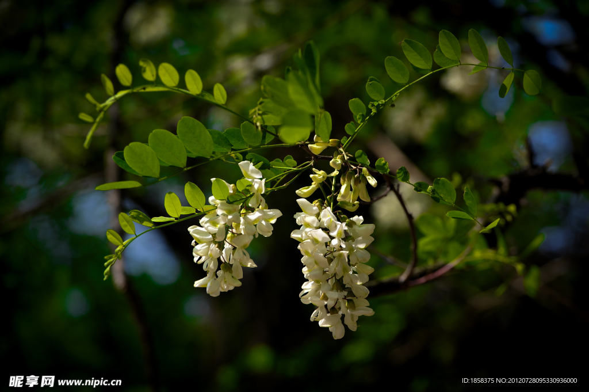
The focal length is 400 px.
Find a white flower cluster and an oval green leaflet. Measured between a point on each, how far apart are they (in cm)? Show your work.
White flower cluster: at (334, 266), depth ≈ 27.8 cm
Oval green leaflet: at (118, 186), depth ≈ 31.9 cm
Offset in the image plane ≈ 17.5 cm
Depth offset = 31.9 − 27.8 = 4.1 cm
Straight-line distance = √(offset in the image plane² + depth offset²) = √(17.5² + 4.1²) = 18.0 cm
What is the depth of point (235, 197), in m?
0.296
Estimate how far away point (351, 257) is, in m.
0.284
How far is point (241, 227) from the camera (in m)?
0.289
